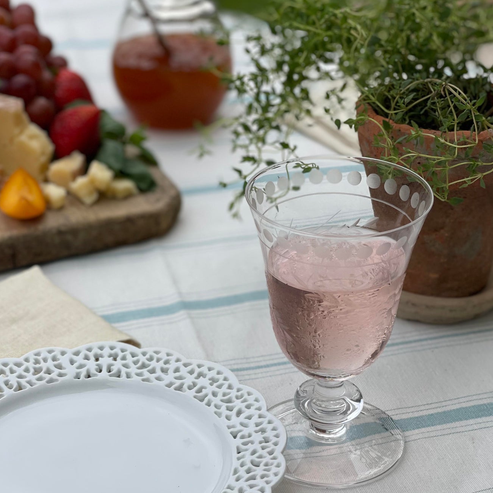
Question: Measure the width of the red strawberry at (76, 129) from the image.
A: 0.071 metres
B: 0.144 metres
C: 0.035 metres
D: 0.017 metres
Answer: C: 0.035 metres

Question: What's the end-to-end length of the etched glass goblet at (336, 301)?
A: 0.749 metres
B: 0.076 metres
C: 0.350 metres
D: 0.163 metres
Answer: D: 0.163 metres

Question: For this image, determine the depth of the green leaf sprig on board at (125, 152).
A: 0.822 metres
B: 0.381 metres
Answer: A: 0.822 metres

Question: At what distance from the camera does the etched glass goblet at (336, 301) appear?
A: 0.561 metres
B: 0.300 metres
Answer: A: 0.561 metres

